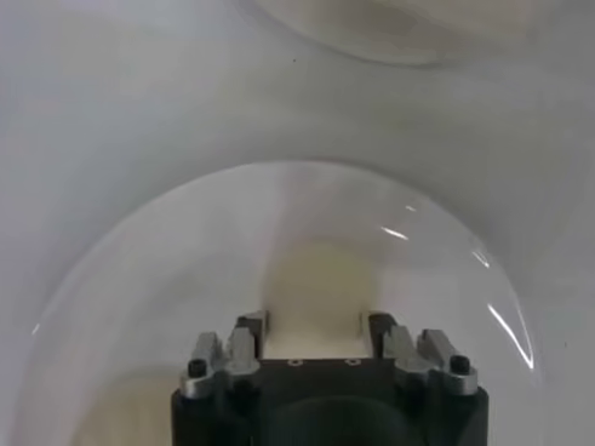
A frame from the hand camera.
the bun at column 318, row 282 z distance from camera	0.245 m
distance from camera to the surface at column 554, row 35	0.275 m
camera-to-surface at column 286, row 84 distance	0.250 m
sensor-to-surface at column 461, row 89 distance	0.266 m
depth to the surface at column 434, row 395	0.145 m
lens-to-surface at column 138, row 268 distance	0.223 m
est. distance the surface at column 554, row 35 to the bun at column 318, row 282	0.235 m
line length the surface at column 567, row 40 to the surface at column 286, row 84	0.200 m
